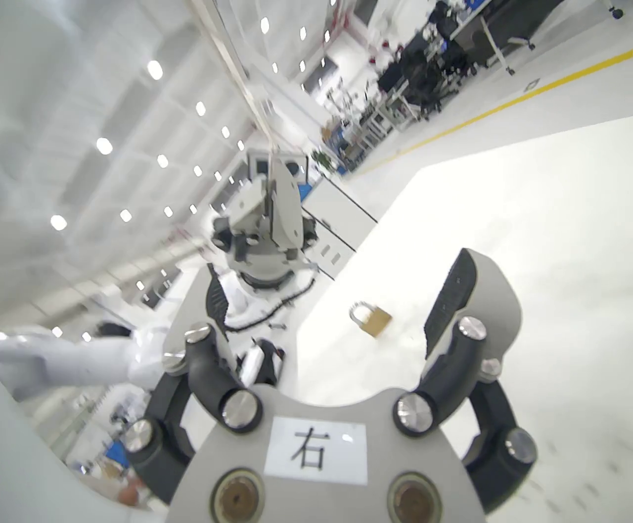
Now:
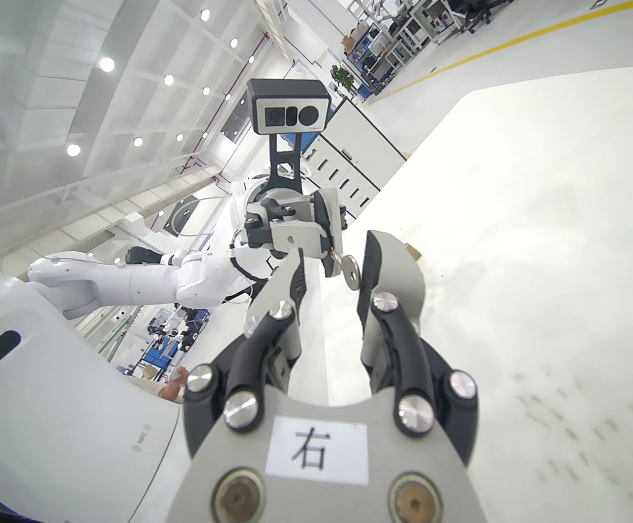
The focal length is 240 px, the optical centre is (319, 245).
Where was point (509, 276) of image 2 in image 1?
hidden
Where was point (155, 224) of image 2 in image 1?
[133, 297]
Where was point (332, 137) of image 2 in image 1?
[312, 209]
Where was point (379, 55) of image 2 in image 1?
[351, 141]
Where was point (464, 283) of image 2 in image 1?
hidden
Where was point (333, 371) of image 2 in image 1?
hidden
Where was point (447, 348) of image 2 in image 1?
hidden
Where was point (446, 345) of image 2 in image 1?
hidden
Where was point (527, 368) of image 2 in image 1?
hidden
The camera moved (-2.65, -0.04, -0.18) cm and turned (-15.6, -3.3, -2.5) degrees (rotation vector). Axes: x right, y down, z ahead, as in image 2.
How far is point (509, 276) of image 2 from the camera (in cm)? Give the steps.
In image 1: hidden, so can't triangulate
Depth by eye ~ 23.7 cm
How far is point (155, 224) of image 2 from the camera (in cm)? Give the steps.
In image 1: (133, 297)
Lens distortion: too large to triangulate
Depth by eye ~ 651.3 cm
